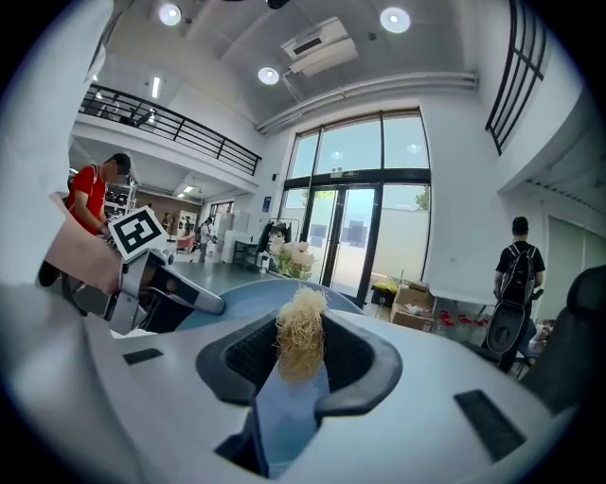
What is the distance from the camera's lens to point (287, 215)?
370.8 centimetres

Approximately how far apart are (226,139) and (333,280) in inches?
182.39

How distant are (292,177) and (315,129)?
161.2 cm

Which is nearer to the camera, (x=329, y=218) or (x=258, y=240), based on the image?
(x=329, y=218)

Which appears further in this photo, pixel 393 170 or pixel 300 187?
pixel 300 187

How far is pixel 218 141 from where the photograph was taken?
10.466 feet

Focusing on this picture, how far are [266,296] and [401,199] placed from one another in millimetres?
2907

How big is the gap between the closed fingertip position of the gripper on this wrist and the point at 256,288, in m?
0.134

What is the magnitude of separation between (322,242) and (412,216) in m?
1.816

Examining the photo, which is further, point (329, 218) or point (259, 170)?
point (259, 170)

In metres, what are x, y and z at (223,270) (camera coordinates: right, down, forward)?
(-1.933, 0.794, 3.310)

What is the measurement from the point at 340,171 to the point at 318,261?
204.3 centimetres

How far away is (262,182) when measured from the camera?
4056mm

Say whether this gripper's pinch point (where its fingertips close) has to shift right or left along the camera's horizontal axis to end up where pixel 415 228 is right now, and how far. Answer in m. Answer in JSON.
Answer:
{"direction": "right", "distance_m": 1.962}

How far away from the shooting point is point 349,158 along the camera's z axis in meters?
2.894

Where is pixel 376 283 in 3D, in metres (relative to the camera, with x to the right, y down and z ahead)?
(1.297, 0.751, 2.229)

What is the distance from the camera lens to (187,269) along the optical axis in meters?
2.750

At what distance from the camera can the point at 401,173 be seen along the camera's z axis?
2220 mm

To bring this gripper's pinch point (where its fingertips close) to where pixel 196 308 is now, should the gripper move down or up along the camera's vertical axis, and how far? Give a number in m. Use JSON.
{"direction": "down", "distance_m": 0.037}

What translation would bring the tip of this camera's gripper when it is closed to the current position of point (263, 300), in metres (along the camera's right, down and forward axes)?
(-0.052, 0.045, 0.109)

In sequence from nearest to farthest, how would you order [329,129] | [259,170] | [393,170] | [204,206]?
[393,170]
[329,129]
[259,170]
[204,206]

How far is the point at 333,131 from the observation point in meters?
3.242

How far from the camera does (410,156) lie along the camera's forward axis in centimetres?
214.8

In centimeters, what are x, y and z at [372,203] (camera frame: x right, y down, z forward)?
(138.2, -68.9, 254.0)

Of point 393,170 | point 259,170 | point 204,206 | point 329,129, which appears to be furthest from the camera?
point 204,206

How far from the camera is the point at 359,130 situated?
2.822m

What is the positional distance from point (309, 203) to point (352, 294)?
7.190 feet
